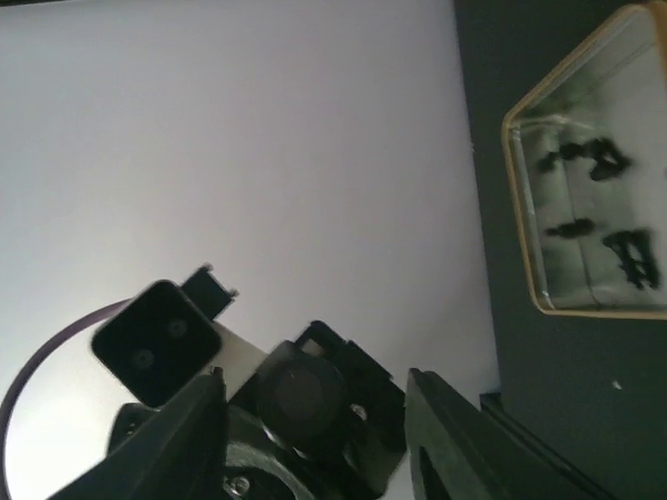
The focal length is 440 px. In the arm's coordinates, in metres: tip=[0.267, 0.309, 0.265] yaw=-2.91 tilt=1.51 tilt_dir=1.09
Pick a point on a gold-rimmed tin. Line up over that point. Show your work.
Gold-rimmed tin: at (522, 197)
Where the gripper would land: right of the picture
Offset right in the picture ≈ -0.134 m
Offset up in the picture ≈ -0.282 m
Picture right, in the arm's axes = (cos(yaw), sin(yaw)) = (cos(-2.91), sin(-2.91)) = (-0.973, -0.230)
Picture up, in the arm's axes = (-sin(yaw), cos(yaw)) = (0.230, -0.973)
Move = offset right · picture right + offset up · picture up = -0.134 · (-0.973, -0.230) + (-0.282) · (0.230, -0.973) = (0.066, 0.305) m
Target = tip + move = (0.267, 0.309) + (0.066, 0.305) = (0.333, 0.614) m
Distance to move = √(0.066² + 0.305²) = 0.312 m
Lined up already (within 0.02 m)? 0.312 ≥ 0.02, so no
